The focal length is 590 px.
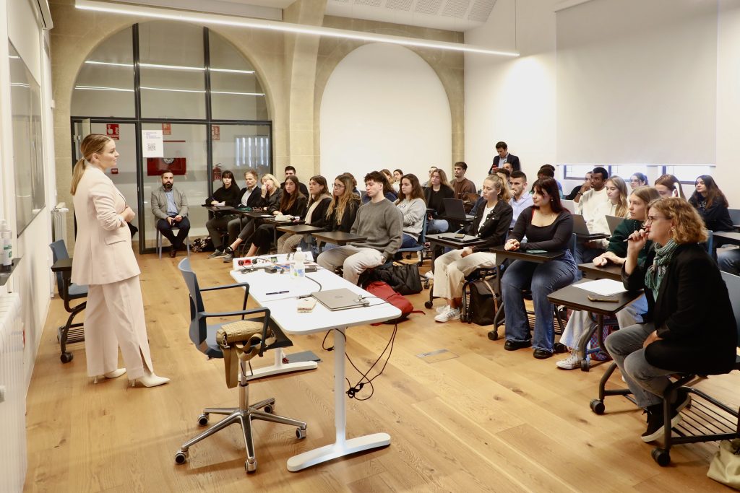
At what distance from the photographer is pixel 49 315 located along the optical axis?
5.68 m

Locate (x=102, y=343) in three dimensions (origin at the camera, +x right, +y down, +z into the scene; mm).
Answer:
(-1748, 632, 3859)

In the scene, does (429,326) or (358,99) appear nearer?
(429,326)

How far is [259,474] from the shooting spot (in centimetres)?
280

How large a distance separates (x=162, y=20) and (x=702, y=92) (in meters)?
8.40

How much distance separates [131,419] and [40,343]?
1943 millimetres

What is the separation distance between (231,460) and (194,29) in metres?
8.97

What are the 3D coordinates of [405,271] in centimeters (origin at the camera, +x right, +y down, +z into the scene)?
(37, 26, 612)

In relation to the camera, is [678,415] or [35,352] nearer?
[678,415]

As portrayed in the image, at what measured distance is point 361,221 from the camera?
586cm

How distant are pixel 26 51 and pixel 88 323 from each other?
2.69 metres

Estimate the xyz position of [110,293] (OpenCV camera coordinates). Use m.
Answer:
(-1.62, 0.29, 3.70)

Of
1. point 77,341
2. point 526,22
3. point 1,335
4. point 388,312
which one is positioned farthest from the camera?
point 526,22

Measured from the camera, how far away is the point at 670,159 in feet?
29.0

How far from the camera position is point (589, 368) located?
403 cm

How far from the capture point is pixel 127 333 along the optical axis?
12.3ft

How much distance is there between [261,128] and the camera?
35.8 feet

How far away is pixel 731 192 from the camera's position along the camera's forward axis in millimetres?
8047

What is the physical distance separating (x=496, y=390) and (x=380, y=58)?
9.39 m

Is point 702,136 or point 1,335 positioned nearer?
point 1,335

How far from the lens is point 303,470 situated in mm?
2824

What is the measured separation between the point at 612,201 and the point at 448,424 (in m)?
3.46

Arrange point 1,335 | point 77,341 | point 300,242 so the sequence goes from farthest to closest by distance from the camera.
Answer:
point 300,242 > point 77,341 > point 1,335
